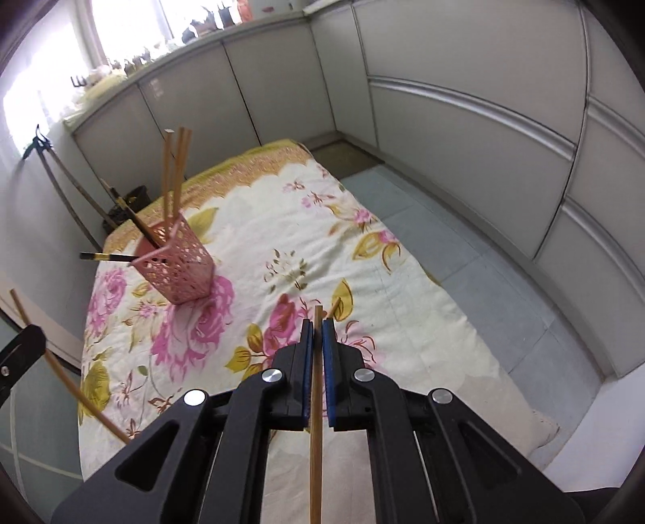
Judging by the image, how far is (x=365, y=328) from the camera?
23.6 cm

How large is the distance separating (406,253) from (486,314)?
402 mm

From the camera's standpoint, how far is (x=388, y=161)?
3.135 feet

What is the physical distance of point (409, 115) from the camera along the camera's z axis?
2.101ft

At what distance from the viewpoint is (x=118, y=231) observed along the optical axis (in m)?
0.535

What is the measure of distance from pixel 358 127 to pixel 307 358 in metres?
1.120

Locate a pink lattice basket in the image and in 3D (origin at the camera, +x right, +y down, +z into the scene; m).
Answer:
[177, 266], at (-0.171, 0.000, 0.268)

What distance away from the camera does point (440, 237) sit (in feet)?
2.257

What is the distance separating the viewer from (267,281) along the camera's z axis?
30.8 centimetres

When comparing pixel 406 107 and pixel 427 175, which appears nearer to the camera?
pixel 406 107

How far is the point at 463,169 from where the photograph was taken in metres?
0.561

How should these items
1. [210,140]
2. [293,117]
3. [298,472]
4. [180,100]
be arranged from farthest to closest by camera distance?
[293,117], [210,140], [180,100], [298,472]

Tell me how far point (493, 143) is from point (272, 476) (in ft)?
2.290

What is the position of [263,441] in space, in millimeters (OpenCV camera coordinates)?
(-15, 48, 55)

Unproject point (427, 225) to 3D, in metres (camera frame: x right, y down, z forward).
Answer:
(0.348, -0.131, 0.730)

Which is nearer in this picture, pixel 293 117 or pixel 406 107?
pixel 406 107

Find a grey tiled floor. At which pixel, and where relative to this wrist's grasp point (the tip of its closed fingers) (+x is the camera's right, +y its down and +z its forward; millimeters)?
[464, 250], offset (426, -85, 506)

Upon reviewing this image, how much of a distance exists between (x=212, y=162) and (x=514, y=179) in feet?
3.896

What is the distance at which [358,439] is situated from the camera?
0.169 meters
